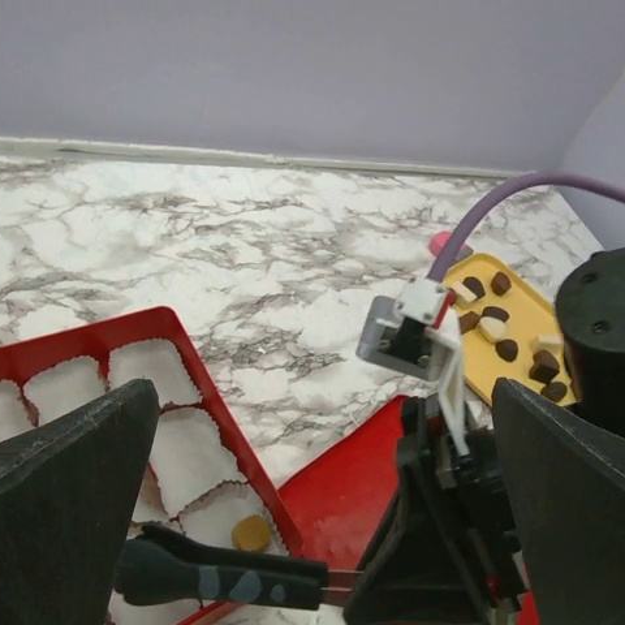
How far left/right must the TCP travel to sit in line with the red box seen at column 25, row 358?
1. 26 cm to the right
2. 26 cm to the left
2
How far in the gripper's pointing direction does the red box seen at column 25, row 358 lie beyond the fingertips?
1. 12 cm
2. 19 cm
2
